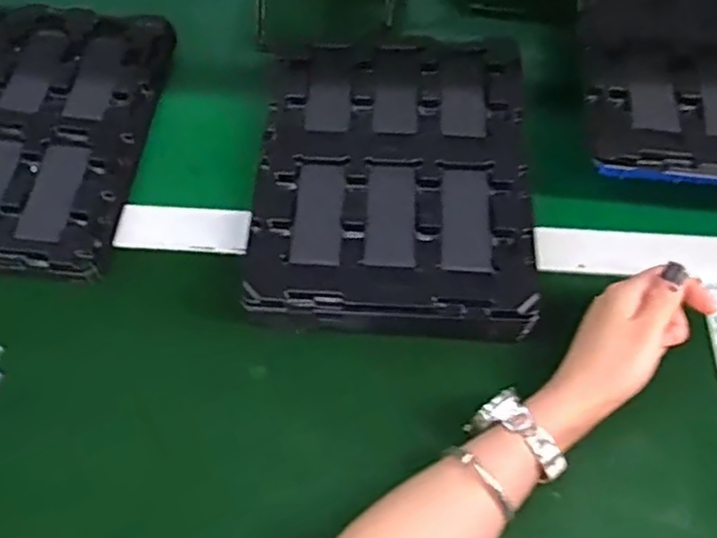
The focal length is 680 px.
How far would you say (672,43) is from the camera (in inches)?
23.14

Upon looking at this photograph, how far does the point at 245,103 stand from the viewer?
603mm

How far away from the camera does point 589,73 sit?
59.3 centimetres

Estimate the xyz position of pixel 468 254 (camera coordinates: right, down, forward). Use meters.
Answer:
(0.083, -0.012, 0.515)

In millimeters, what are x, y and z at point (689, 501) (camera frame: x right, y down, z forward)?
(229, 160, 477)

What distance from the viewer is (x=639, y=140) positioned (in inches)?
21.29

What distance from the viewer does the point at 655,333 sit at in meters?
0.458

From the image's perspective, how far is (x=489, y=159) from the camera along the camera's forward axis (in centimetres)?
55.4

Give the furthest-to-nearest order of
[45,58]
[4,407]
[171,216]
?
[45,58]
[171,216]
[4,407]

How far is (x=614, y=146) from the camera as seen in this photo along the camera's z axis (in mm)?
535

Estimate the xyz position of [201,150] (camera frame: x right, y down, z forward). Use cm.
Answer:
(-13.8, -10.4, 59.6)

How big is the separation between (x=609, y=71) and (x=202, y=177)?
1.174 ft

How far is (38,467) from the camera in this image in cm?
50.2

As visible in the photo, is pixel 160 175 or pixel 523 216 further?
pixel 160 175

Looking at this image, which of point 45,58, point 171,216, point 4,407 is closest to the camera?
point 4,407

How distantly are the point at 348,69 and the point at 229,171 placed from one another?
0.462 feet

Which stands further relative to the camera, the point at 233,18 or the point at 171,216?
the point at 233,18

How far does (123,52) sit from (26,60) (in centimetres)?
8.8

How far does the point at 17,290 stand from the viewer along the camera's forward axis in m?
0.522

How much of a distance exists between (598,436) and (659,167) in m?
0.211

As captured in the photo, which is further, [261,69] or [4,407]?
[261,69]

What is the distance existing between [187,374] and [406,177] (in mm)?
233

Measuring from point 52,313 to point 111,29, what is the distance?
0.931 ft
